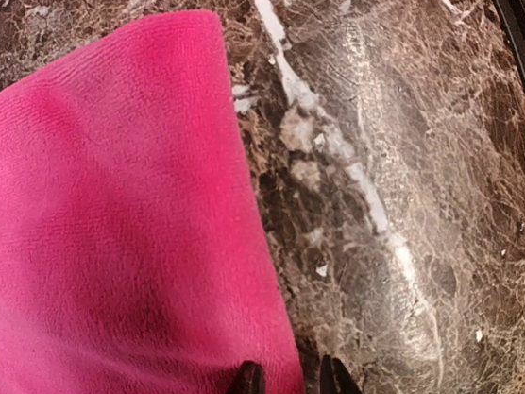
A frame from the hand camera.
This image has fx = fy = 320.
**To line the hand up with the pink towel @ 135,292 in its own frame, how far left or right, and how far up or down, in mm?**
left 47 millimetres / up 27 millimetres

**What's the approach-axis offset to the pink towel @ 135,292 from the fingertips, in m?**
~0.006 metres

